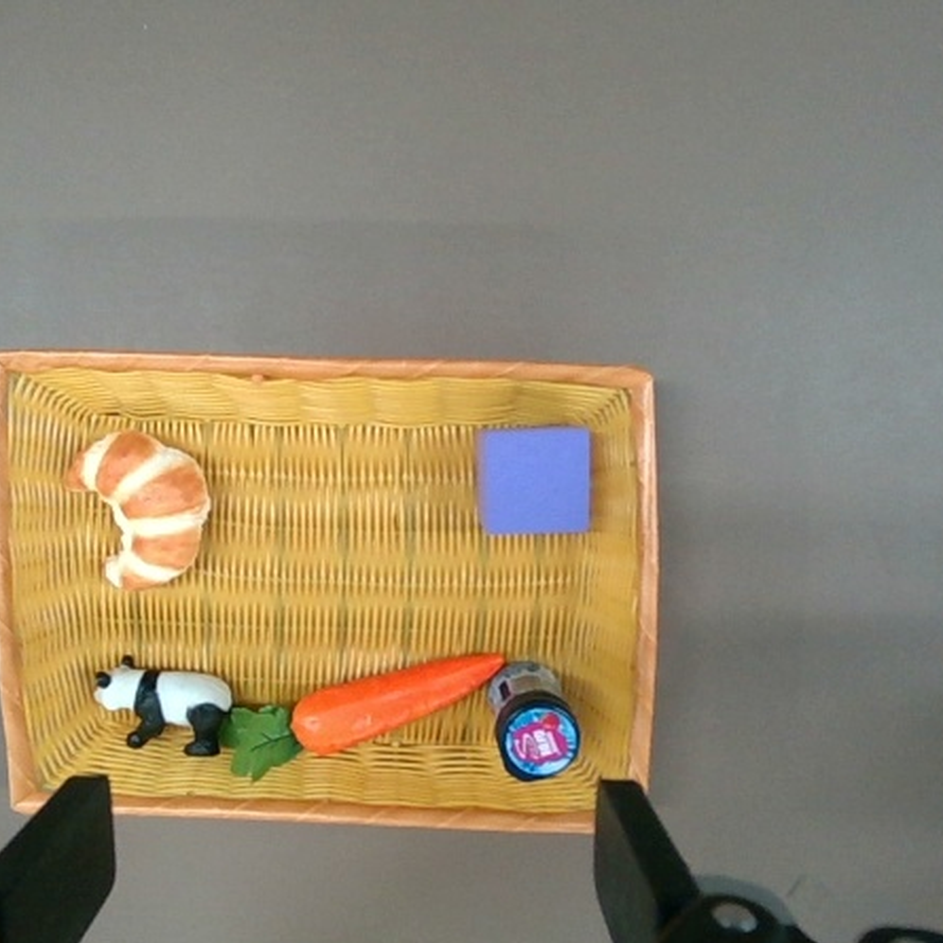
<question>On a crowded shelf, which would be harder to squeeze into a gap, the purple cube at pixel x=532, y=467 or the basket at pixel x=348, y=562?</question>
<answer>the basket</answer>
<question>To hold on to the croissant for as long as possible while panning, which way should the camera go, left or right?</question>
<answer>left</answer>
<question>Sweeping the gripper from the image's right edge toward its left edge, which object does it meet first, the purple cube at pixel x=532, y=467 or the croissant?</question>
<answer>the purple cube</answer>
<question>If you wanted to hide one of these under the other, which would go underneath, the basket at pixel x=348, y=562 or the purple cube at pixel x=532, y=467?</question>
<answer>the purple cube</answer>
